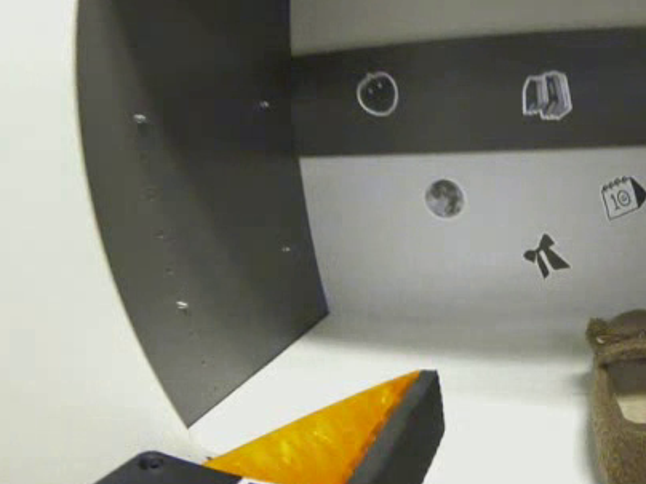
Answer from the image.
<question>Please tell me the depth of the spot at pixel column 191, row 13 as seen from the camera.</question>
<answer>39.6 cm.</answer>
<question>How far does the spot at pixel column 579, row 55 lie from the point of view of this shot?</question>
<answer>38.2 cm.</answer>
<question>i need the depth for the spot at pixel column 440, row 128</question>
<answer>47.6 cm.</answer>
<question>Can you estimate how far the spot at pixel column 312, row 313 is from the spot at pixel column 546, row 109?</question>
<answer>36.5 cm.</answer>
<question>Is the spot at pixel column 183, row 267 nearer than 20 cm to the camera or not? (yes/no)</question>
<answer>No.</answer>
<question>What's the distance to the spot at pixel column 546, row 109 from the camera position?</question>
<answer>41.6 cm.</answer>
